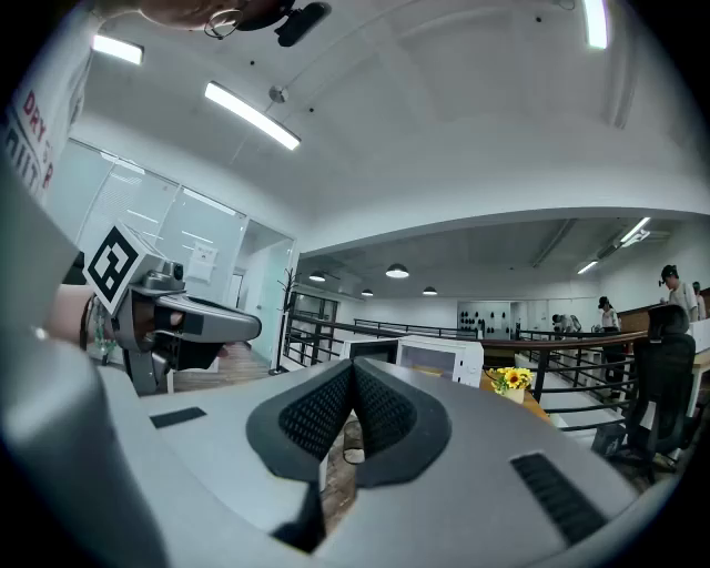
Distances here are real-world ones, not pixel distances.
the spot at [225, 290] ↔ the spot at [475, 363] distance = 8.6 ft.
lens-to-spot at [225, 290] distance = 6.3 ft.
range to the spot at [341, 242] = 7.7 ft.
